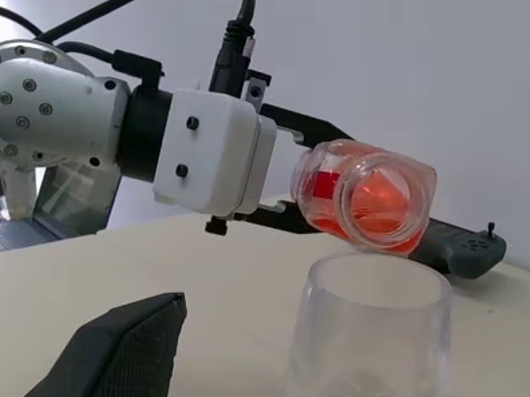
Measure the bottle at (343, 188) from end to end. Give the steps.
Real size ~ 6.9 cm
Opposite edges: (294, 173), (429, 215)
Size in pixels = sqrt((429 - 294)**2 + (215 - 173)**2) = 141 px
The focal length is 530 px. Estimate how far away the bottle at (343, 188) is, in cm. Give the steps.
Depth = focal length * real size / size in pixels = 530 * 6.9 / 141 = 25.9 cm
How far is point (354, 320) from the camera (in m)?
0.20
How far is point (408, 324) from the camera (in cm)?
20.3
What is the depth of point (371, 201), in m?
0.24
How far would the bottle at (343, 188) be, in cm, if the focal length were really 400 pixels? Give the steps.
Depth = focal length * real size / size in pixels = 400 * 6.9 / 141 = 19.6 cm
